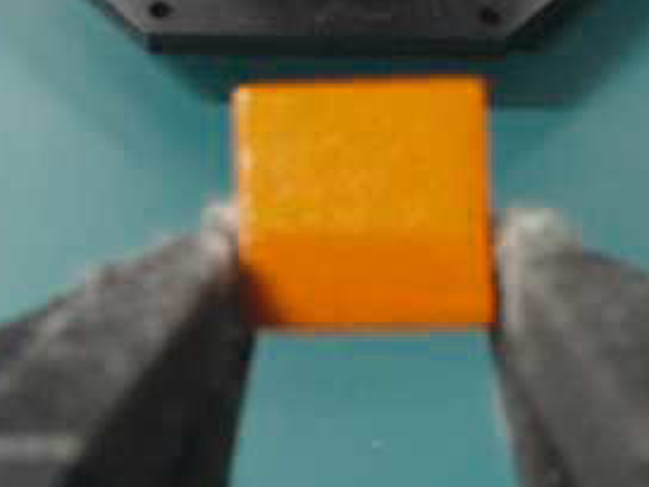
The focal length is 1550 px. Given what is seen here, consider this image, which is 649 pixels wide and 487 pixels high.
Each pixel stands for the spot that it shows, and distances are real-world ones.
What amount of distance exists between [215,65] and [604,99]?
0.090 meters

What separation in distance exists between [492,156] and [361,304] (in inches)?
7.86

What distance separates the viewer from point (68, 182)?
343 millimetres

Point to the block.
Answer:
(361, 199)

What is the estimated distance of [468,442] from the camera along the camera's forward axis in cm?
31.7

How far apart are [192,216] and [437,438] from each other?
0.239ft

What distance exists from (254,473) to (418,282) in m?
0.166

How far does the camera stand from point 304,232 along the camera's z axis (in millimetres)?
154

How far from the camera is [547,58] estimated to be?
14.25 inches

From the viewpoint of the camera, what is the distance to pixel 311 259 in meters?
0.154

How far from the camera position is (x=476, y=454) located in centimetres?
31.5

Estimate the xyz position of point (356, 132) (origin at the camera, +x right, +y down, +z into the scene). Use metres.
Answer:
(0.003, -0.011, 0.154)

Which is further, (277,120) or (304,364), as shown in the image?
(304,364)

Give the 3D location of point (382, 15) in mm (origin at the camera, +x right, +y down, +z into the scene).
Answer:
(13, -50, 342)

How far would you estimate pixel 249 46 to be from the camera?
346 mm

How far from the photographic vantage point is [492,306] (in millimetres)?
153
